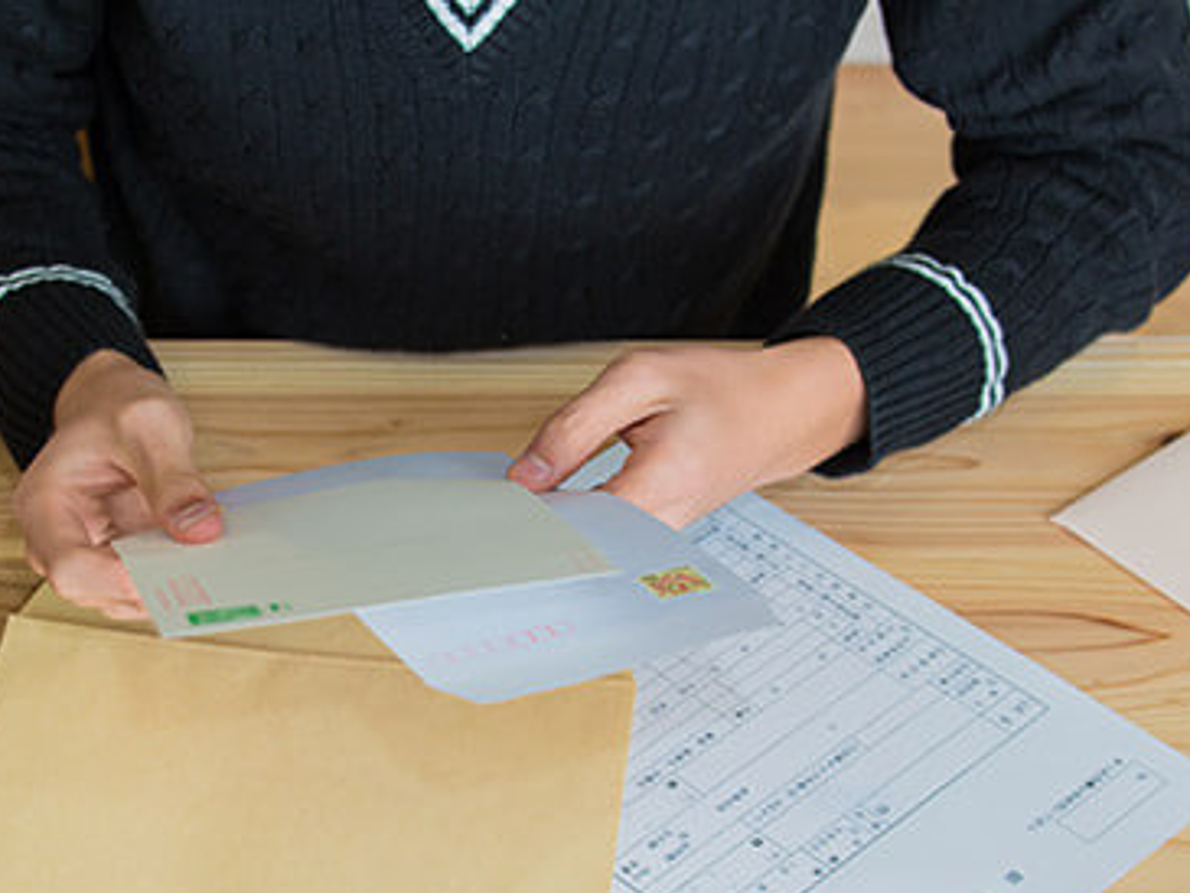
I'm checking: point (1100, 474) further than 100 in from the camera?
no
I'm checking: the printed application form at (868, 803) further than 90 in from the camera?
no
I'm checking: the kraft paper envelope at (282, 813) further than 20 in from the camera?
yes
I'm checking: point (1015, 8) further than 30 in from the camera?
yes
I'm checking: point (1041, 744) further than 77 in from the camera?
no
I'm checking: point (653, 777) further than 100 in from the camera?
no
